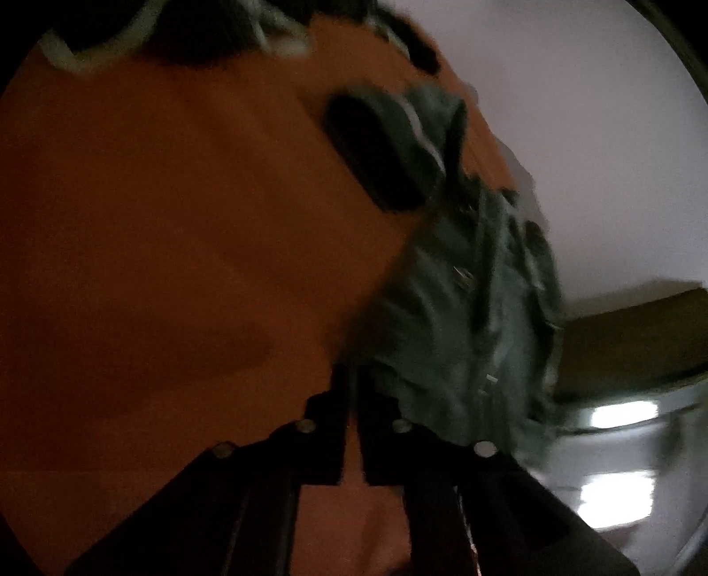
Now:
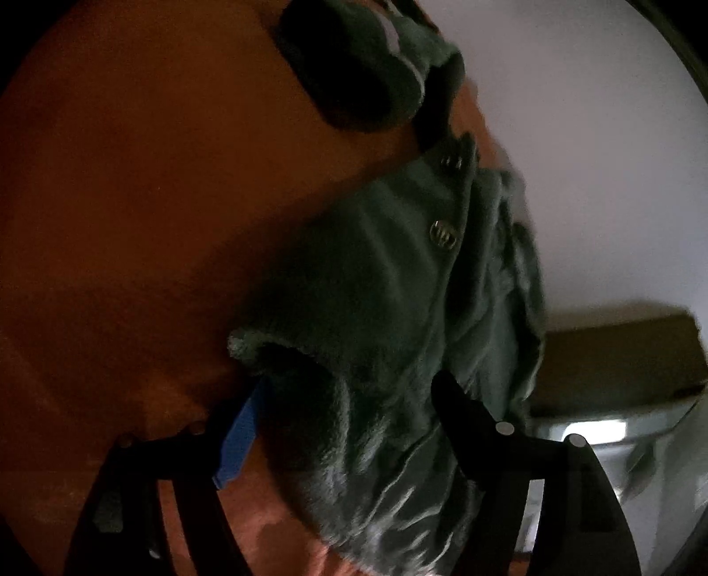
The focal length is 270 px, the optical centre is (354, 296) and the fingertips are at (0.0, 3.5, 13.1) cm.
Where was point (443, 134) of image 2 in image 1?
[458, 185]
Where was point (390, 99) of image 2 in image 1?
[421, 191]
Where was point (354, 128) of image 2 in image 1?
[396, 210]
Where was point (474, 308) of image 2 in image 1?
[490, 323]
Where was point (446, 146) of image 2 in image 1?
[460, 192]
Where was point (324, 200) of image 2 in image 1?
[385, 277]
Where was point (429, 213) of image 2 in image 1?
[452, 260]
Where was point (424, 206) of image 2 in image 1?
[448, 256]
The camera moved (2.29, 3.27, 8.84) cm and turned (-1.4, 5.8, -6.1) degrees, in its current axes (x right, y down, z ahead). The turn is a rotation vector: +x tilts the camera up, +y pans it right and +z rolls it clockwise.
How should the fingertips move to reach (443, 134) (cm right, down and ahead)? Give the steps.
In image 1: (458, 185)
Lens distortion: too large to triangulate
Depth by eye ≈ 23.5 cm
Right of the camera ≈ 9.4 cm
Down from the camera ≈ -17.0 cm
Offset = (right, down, depth) - fingertips = (9.4, -17.0, 23.5) - (0.0, 3.5, 13.1) = (9.4, -20.5, 10.4) cm
If I closed now, would that point be between the fingertips? no
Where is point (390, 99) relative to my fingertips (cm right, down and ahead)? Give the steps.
In image 1: (421, 191)
Lens distortion: too large to triangulate
Depth by eye ≈ 13.7 cm
Right of the camera ≈ 2.3 cm
Down from the camera ≈ -12.5 cm
Offset = (right, down, depth) - fingertips = (2.3, -12.5, 13.7) - (0.0, 3.5, 13.1) = (2.3, -16.0, 0.6) cm
If I closed now, would that point be between the fingertips? no
